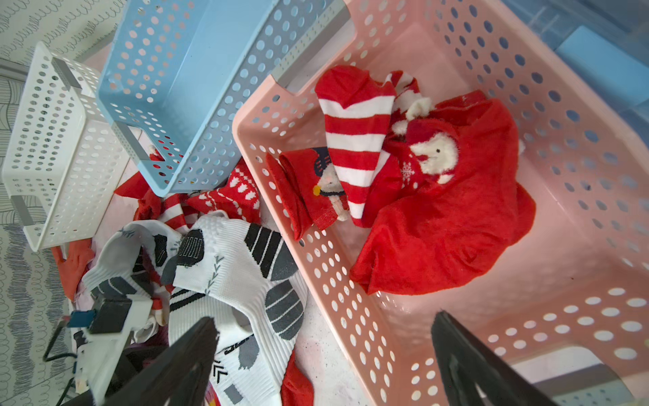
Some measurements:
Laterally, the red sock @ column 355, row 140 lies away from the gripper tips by 2.8 cm to the right.
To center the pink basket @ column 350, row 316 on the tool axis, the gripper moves 2.6 cm to the right and 9.7 cm down.
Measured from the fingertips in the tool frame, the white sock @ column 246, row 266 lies 8.5 cm to the left, 8.8 cm down and 13.1 cm forward.
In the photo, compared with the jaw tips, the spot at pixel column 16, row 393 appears lower.
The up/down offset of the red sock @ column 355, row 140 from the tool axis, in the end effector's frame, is 4.2 cm up.
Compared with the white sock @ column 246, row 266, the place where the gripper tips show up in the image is lower.
